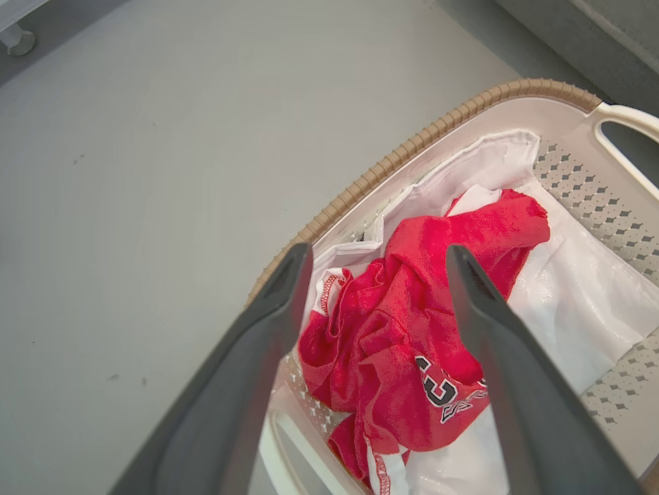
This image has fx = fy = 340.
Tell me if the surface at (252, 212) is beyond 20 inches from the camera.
No.

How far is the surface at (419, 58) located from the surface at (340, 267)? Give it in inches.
11.9 inches.

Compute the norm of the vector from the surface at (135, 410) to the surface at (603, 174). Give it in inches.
17.2 inches.

